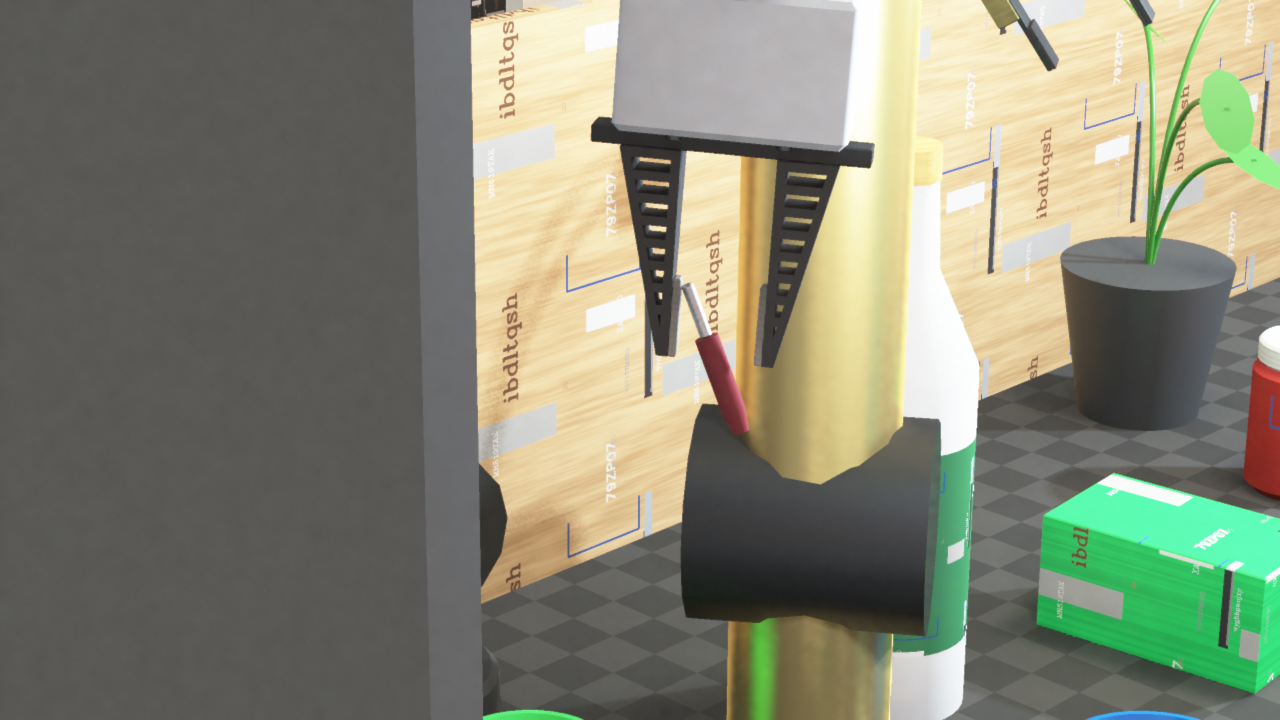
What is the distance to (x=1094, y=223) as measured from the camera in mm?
2458

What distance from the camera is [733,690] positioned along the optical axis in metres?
1.251

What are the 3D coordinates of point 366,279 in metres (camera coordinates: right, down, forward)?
(-0.075, -0.022, 0.745)

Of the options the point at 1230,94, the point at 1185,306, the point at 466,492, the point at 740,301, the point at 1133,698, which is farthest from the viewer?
the point at 1185,306

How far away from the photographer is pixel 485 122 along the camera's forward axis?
1.882 metres

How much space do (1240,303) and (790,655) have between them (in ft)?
3.017

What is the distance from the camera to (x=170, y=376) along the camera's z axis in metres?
0.826

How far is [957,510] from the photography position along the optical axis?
4.503 feet

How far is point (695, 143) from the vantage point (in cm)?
83.1

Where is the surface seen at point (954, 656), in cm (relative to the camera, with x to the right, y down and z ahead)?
(16.3, 15.3, 140.4)

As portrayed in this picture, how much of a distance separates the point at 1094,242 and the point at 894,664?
0.533 m

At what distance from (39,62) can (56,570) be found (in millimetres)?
176

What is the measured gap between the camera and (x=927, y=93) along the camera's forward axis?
2233mm

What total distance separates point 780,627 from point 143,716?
0.398 metres

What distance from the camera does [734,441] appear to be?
47.43 inches

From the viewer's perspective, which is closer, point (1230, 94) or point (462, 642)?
point (462, 642)
